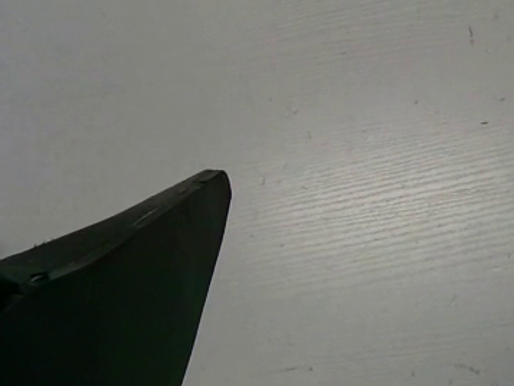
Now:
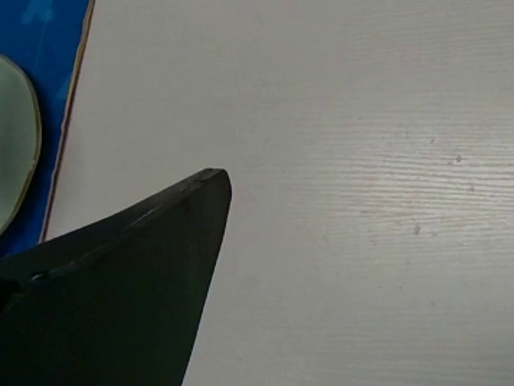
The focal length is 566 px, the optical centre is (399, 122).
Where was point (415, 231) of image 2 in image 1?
[260, 183]
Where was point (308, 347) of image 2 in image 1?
hidden
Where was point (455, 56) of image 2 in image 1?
[285, 22]
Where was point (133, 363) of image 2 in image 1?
on the gripper
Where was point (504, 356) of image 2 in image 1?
[350, 281]
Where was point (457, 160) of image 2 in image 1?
[293, 114]
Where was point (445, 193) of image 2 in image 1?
[285, 145]
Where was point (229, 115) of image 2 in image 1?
[78, 106]
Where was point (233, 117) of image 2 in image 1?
[83, 107]
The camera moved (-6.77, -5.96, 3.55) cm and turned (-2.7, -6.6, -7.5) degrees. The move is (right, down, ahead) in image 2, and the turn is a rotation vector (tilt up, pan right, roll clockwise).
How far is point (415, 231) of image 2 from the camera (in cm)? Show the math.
Match in image 1: (260, 183)
Lens distortion: small
Corrected for the turn = (260, 183) rotated by (2.7, 6.6, 7.5) degrees = (323, 141)
Parallax in x = 323 − 415 = -92 px
Pixels from centre = 323 − 399 = -76 px
Depth = (focal length × move right − pixels from centre × move ahead) ÷ parallax = (566 × (-6.77) − (-76) × 3.55) ÷ (-92) = (-3831.82 − (-269.8)) ÷ (-92) = -3562.02 ÷ (-92) = 38.7 cm
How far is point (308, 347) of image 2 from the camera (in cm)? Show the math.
Match in image 1: hidden, so can't triangulate
Depth ≈ 37.9 cm
